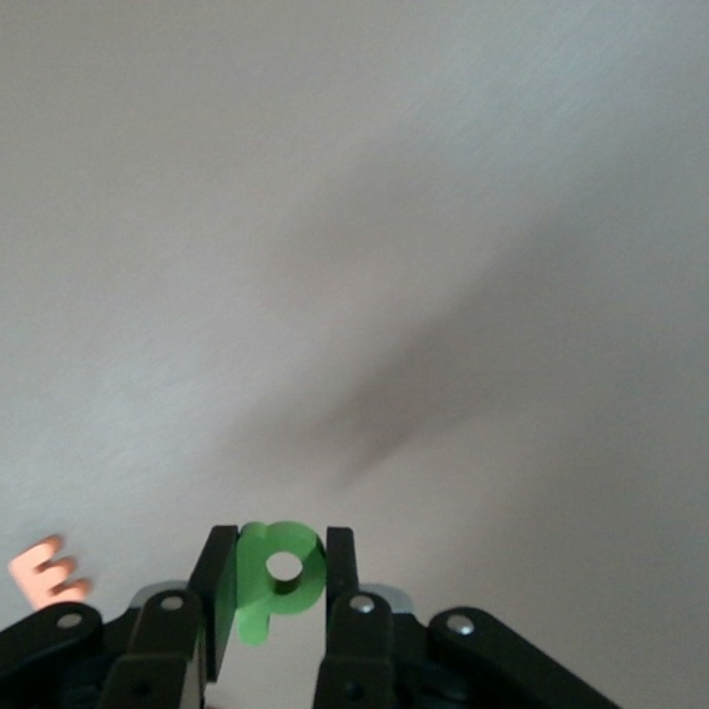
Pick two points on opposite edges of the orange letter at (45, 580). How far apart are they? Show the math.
Real size ~ 2.6 cm
Edge pixels: (24, 594), (74, 563)
Size in the image = sqrt((74 - 24)**2 + (594 - 563)**2) = 59 px
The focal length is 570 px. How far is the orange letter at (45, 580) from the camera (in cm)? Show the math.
Depth = focal length * real size / size in the image = 570 * 2.6 / 59 = 25.1 cm
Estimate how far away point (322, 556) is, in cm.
15.4
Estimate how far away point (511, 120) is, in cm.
23.3
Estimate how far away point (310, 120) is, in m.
0.234
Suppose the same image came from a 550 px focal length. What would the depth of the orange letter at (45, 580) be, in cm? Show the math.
Depth = focal length * real size / size in the image = 550 * 2.6 / 59 = 24.2 cm
